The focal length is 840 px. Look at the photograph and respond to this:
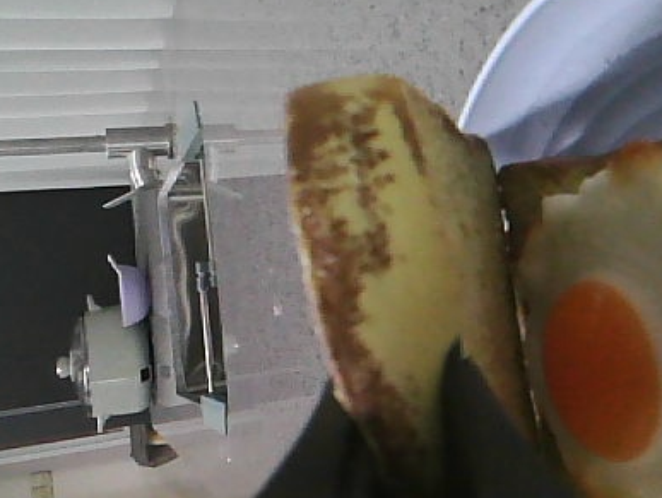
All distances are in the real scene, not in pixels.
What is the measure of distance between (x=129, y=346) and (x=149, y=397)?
132 millimetres

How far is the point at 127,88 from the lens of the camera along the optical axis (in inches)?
54.19

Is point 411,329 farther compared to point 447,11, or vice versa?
point 447,11

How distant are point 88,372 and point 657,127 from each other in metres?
1.72

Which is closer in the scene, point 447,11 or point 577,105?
point 577,105

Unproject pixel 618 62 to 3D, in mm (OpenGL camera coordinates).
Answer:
(70, 46, -200)

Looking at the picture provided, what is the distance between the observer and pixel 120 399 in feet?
6.08

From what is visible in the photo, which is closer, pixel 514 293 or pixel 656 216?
pixel 656 216

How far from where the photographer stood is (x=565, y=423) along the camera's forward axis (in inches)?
7.57

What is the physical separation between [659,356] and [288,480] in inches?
3.89

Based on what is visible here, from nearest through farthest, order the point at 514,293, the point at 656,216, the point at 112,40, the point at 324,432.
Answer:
1. the point at 324,432
2. the point at 656,216
3. the point at 514,293
4. the point at 112,40

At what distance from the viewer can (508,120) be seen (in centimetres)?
23.0

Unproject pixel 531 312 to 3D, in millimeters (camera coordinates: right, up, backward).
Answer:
(49, -16, -205)

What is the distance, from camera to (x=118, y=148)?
119.7 cm

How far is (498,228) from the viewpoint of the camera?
19.0cm

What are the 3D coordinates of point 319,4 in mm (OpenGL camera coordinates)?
(-7, 142, -485)

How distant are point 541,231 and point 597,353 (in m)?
0.04

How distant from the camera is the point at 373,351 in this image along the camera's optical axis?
0.10 m

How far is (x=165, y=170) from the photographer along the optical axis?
126.5 centimetres

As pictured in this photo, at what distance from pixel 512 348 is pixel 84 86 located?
1.26m

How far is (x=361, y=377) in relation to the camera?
0.10 m

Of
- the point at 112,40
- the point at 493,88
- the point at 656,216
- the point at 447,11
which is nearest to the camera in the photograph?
the point at 656,216

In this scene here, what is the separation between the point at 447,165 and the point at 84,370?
177.4 centimetres
